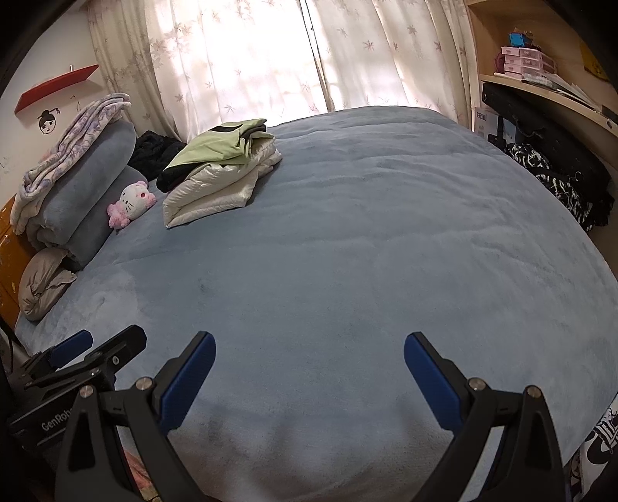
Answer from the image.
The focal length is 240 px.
From where the camera sits, does the point at (397, 360) lie nearer than the jacket @ (216, 189)?
Yes
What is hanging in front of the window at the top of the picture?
Light-coloured curtains
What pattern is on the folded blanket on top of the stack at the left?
It has a mottled purple and white pattern.
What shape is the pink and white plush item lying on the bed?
It is shaped like a cartoon cat with a rounded head.
does the green garment @ (216, 145) sit further than 15 in away from the lens
Yes
